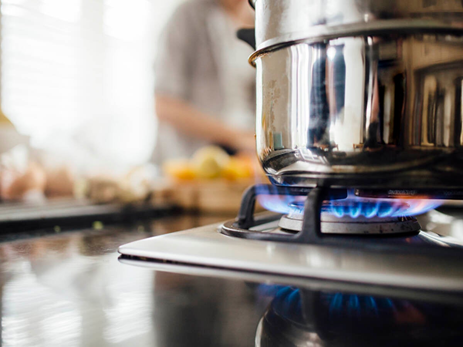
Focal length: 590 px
Query: Measure the burner cap near 349,221 for me, longest side. (in centimeters)
Result: About 9.0 centimetres.
